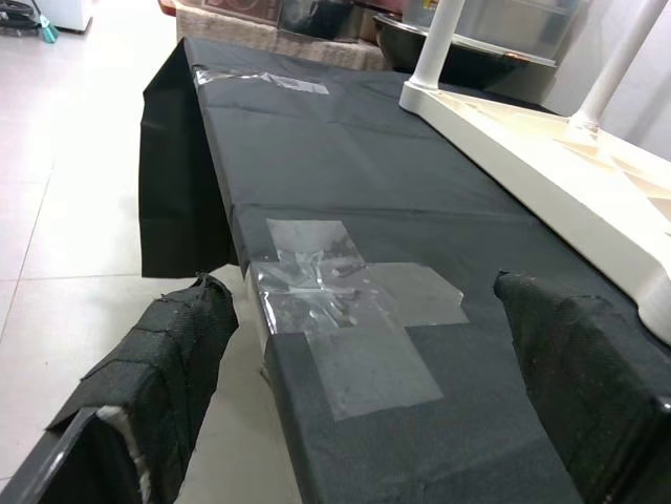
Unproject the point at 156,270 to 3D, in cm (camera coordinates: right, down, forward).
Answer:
(-38.5, 4.2, 90.5)

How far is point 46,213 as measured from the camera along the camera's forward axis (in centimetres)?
129.3

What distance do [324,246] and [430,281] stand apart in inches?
2.82

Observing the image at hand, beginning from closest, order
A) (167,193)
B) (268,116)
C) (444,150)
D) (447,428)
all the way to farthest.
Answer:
(447,428)
(268,116)
(444,150)
(167,193)

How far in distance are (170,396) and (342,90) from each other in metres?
0.618

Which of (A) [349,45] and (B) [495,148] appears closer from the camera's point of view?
(B) [495,148]

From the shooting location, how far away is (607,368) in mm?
67

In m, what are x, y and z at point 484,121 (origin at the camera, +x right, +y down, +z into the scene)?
(0.194, -0.171, 0.568)

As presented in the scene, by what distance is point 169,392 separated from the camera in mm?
69

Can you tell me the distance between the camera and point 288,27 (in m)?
1.058

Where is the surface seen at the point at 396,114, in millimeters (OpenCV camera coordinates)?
(81, -189, 600)

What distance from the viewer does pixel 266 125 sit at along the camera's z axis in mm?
441

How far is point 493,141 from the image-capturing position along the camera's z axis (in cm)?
48.6

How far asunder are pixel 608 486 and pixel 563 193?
37.8cm

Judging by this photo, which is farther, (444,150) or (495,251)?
(444,150)

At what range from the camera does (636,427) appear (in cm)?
6.1

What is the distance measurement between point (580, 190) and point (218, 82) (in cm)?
42.1

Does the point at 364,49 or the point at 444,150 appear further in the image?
the point at 364,49

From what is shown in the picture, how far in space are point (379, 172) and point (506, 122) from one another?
0.324m

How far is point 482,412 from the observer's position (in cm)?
19.3

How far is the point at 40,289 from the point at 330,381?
3.692 feet

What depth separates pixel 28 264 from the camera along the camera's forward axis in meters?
1.107

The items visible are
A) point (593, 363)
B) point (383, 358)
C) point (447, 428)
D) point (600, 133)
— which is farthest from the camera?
point (600, 133)
